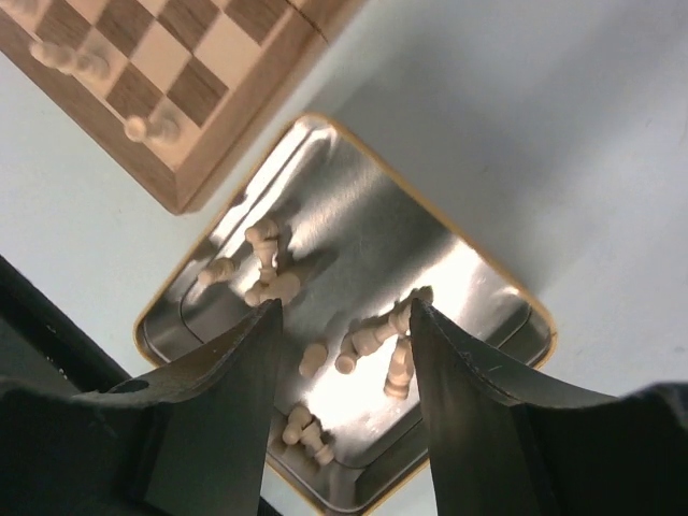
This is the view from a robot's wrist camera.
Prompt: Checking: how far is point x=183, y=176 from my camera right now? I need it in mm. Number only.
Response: 262

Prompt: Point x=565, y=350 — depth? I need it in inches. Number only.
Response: 10.5

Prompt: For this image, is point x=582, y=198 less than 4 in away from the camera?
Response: No

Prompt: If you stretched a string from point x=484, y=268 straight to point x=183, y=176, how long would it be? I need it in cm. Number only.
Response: 19.6

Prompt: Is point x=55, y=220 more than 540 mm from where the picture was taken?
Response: No

